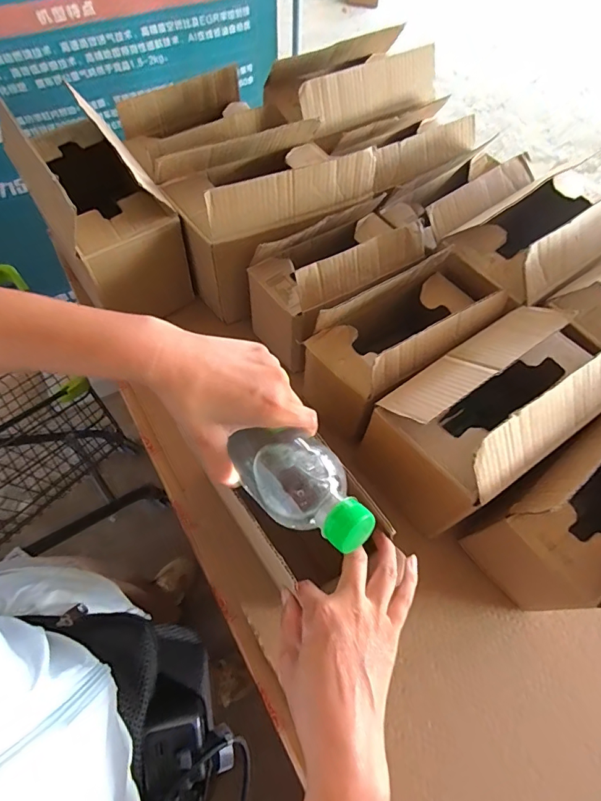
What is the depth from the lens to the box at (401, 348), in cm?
53.6
